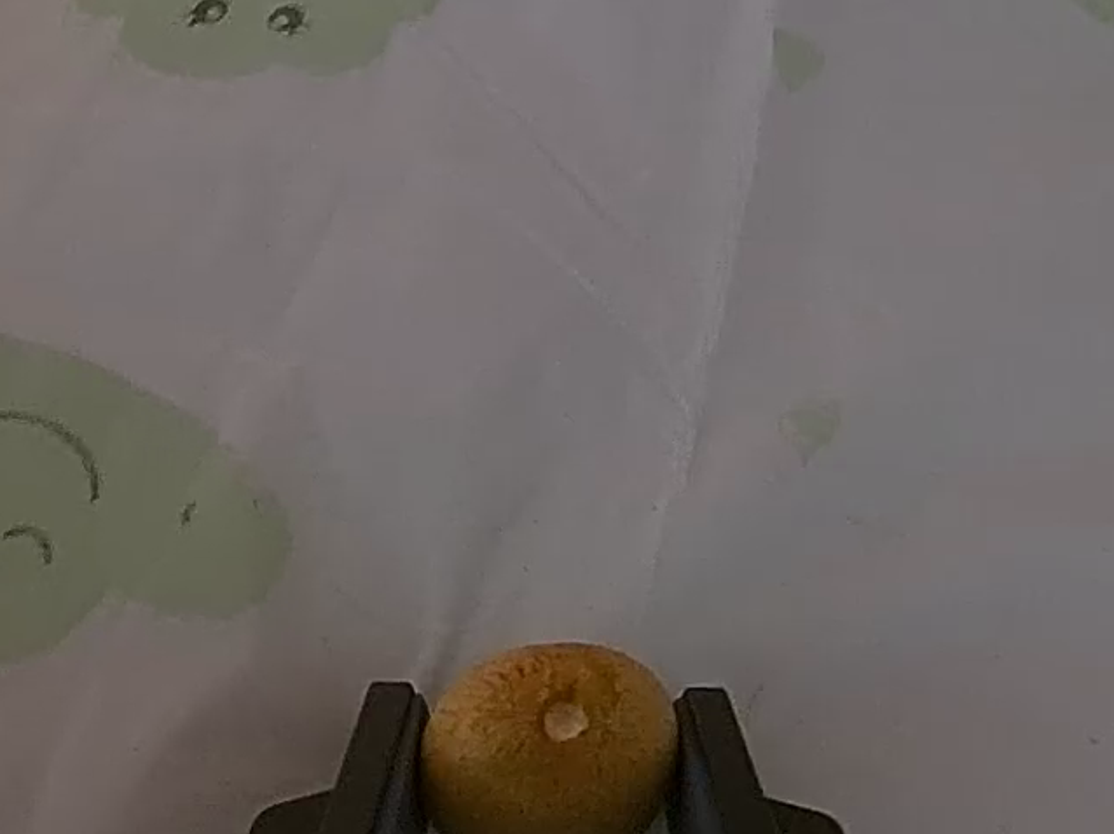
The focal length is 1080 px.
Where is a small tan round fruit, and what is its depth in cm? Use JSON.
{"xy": [552, 745], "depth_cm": 10.3}
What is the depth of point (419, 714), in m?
0.114
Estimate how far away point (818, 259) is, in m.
0.158
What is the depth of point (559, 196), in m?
0.159
